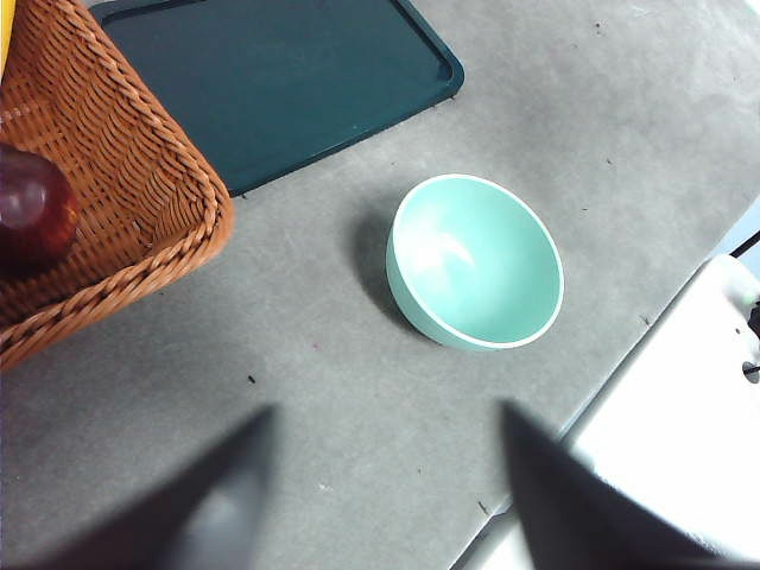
1. In this shot, which object is farther from the gripper's fingertips, the dark tray near (273, 83) or the brown wicker basket near (77, 107)?
The dark tray.
2. Would a rightward motion of the gripper carry it away from the red apple? Write 1 for yes and 0 for no.
1
3. The direction from the brown wicker basket near (77, 107) to the red apple in the image: down or up?
Down.
4. Relative to where the red apple is, is the dark tray near (273, 83) farther from the lens or closer to it?
Farther.
